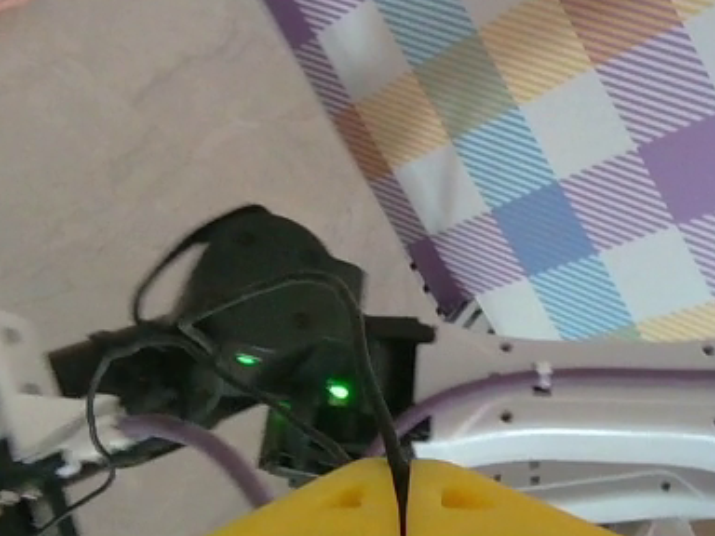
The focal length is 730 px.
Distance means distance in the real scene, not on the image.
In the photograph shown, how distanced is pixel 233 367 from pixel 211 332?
19mm

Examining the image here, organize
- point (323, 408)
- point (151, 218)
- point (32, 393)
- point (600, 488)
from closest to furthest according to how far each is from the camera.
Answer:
point (32, 393), point (323, 408), point (600, 488), point (151, 218)

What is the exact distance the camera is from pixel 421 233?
85.7 cm

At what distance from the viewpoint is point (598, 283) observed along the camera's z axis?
0.77 meters

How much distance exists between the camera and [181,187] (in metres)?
0.61

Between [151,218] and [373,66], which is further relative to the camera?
[373,66]

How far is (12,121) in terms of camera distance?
518 millimetres

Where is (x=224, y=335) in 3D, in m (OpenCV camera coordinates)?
(-0.047, 0.024, 0.264)

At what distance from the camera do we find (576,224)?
0.75 metres

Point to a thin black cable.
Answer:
(395,458)

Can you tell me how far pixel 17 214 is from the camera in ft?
1.65

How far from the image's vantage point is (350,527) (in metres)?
0.07

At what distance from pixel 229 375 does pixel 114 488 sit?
0.26 m

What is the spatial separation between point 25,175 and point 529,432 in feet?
1.26

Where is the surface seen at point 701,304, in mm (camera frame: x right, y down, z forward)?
(347, 37, 721)

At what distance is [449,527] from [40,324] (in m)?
0.47

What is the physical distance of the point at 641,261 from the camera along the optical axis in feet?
2.41

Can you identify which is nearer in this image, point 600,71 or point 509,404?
point 509,404
